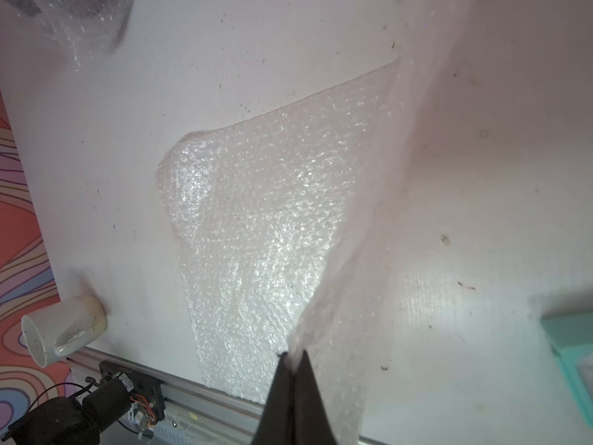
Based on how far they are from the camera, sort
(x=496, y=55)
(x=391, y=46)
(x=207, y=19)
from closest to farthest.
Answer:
(x=496, y=55), (x=391, y=46), (x=207, y=19)

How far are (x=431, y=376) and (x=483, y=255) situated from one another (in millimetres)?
106

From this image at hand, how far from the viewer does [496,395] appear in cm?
18.7

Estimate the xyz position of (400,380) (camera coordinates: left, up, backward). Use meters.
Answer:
(-0.094, -0.131, -0.221)

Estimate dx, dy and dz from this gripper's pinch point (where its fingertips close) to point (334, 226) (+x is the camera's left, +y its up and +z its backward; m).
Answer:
(-0.033, 0.048, -0.131)

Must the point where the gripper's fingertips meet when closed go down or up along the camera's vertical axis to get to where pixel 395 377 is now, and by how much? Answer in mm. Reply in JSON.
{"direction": "down", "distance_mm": 80}

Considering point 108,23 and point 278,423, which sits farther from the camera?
point 108,23

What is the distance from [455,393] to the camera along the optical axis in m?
0.20

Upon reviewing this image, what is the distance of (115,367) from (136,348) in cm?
9.3

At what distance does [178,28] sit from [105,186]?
0.26 metres

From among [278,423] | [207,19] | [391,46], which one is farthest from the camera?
[207,19]

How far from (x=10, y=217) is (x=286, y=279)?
700 millimetres

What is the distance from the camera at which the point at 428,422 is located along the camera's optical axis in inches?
8.50

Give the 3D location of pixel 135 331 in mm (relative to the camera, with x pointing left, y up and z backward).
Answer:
(275, -173, -428)

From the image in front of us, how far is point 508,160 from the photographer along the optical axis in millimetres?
163

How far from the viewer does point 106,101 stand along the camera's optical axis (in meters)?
0.36

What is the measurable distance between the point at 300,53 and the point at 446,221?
6.99 inches

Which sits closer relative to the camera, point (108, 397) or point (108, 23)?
point (108, 23)

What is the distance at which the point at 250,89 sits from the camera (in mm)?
245

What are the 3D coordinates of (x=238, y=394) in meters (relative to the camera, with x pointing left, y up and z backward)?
(0.075, -0.209, -0.327)

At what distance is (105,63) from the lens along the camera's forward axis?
346mm

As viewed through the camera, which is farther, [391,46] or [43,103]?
[43,103]

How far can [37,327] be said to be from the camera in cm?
40.1

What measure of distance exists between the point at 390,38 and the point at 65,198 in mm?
583

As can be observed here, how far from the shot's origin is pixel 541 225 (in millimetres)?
160

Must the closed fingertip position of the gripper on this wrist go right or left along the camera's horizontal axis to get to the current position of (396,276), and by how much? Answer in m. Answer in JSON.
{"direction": "right", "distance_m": 0.082}

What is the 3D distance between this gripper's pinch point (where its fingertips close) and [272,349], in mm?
210
